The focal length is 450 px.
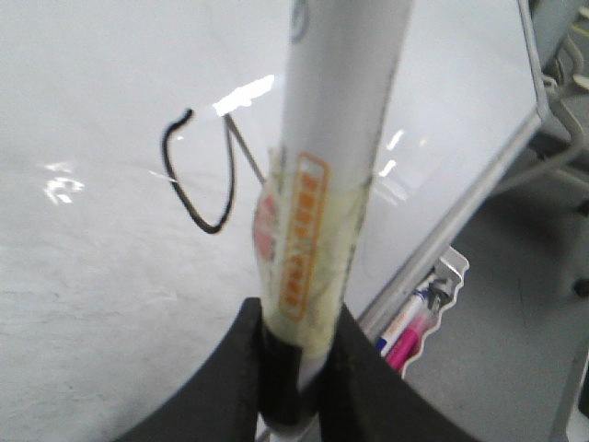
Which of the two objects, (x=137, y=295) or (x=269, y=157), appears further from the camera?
(x=269, y=157)

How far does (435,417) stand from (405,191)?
10.28 inches

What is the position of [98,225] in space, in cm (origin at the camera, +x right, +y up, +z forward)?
(-7.2, -0.8, 16.9)

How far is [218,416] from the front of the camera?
6.5 centimetres

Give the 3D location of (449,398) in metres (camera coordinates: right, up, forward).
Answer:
(0.422, -0.534, 1.251)

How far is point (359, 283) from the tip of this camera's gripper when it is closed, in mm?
172

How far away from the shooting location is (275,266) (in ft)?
0.26

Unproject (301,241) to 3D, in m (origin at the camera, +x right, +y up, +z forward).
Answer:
(0.001, -0.006, 0.071)

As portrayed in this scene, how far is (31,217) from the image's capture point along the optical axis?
0.502ft

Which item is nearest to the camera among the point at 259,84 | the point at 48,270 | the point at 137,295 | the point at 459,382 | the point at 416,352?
the point at 48,270

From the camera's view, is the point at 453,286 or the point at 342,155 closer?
the point at 342,155

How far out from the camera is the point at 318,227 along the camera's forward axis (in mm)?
69

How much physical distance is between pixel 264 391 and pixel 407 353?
1.316 ft

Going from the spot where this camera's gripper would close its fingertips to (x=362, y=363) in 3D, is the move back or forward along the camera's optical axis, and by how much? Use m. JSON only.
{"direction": "back", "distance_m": 0.033}

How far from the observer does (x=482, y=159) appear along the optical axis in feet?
1.35

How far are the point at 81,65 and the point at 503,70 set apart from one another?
1.306 feet

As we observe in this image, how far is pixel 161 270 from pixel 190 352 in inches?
1.52

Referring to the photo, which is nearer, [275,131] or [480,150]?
[275,131]

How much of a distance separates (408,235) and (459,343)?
120.0 centimetres

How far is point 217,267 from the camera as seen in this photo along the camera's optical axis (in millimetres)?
206

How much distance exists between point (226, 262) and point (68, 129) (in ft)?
0.28

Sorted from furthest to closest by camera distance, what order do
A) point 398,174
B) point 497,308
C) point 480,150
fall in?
point 497,308 > point 480,150 > point 398,174

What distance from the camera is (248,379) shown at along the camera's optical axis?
76 mm

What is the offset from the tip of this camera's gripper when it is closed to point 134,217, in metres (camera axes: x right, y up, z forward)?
(-0.062, 0.027, 0.062)

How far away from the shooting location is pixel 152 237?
184 millimetres

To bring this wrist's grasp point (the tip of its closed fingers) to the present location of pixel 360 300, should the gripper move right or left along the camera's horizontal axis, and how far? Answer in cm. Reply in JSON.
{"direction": "right", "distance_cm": 4.1}

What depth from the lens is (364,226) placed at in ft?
0.95
